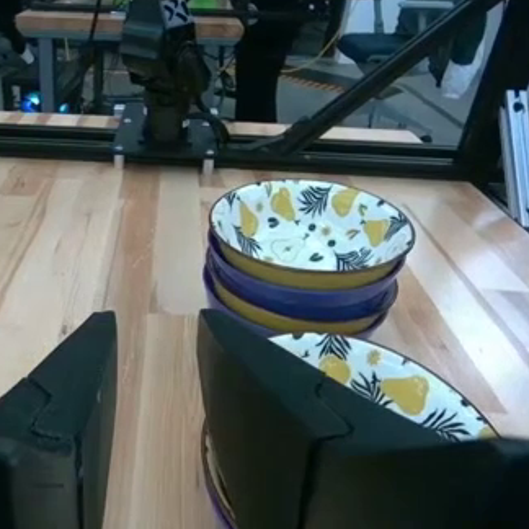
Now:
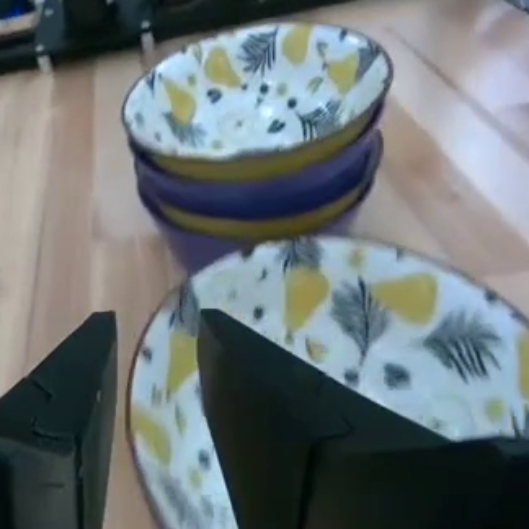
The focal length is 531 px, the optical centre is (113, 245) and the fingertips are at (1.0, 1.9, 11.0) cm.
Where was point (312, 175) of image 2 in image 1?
[342, 297]
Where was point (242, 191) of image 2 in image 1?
[291, 294]
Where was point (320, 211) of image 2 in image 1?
[344, 325]
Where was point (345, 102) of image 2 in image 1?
[374, 251]
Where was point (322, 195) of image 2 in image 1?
[347, 314]
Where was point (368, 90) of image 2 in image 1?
[393, 247]
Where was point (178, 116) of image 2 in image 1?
[244, 231]
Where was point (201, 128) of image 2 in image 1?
[258, 244]
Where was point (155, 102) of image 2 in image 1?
[231, 215]
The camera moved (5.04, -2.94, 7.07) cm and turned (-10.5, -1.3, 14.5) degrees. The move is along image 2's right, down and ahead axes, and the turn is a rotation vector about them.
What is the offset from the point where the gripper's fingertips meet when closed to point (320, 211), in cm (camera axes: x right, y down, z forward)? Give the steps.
Match in image 1: (344, 325)
Lens distortion: small
Without the rotation = (344, 325) rotated by (10.5, 1.3, -14.5) degrees = (359, 166)
Disparity in y = 166 - 211 = -45 px
Pixels from centre = 166 - 245 = -79 px
Depth = (focal length * move down - pixels from centre * move ahead) / disparity = (531 * (-2.94) - (-79) * 7.07) / (-45) = (-1561.14 - (-558.53)) / (-45) = -1002.61 / (-45) = 22.3 cm
Right of the camera = (x - centre x) * depth / focal length = (320 - 113) * 22.3 / 531 = 8.7 cm
Down from the camera = (y - centre y) * depth / focal length = (211 - 245) * 22.3 / 531 = -1.4 cm
From the fingertips = (right, down, depth) - fingertips = (8.7, -1.4, 22.3) - (1.0, 1.9, 11.0) = (7.7, -3.3, 11.3) cm
Would closing now pinch that exact spot? no
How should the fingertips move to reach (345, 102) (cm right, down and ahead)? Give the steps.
Match in image 1: (374, 251)
Lens distortion: small
Without the rotation = (374, 251) rotated by (10.5, 1.3, -14.5) degrees = (377, 83)
Disparity in x = 377 - 345 = 32 px
Pixels from centre = 377 - 113 = 264 px
Depth = (focal length * move right - pixels from centre * move ahead) / disparity = (531 * 5.04 - 264 * 7.07) / 32 = (2676.24 - 1866.48) / 32 = 809.76 / 32 = 25.3 cm
Right of the camera ≈ 11.2 cm
Down from the camera ≈ -6.9 cm
From the fingertips = (right, down, depth) - fingertips = (11.2, -6.9, 25.3) - (1.0, 1.9, 11.0) = (10.2, -8.8, 14.3) cm
Would closing now pinch that exact spot? no
